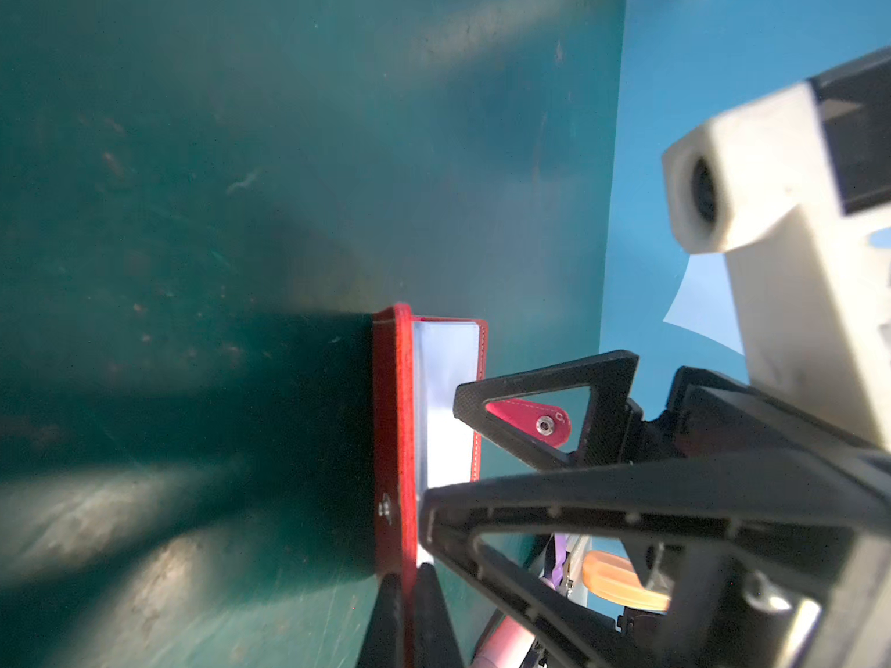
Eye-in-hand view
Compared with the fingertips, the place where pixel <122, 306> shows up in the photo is higher.
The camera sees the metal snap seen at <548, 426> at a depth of 18.1 cm.
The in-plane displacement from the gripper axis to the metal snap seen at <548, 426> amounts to 6.6 cm to the right and 2.5 cm down.
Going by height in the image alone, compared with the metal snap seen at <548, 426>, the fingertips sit lower.
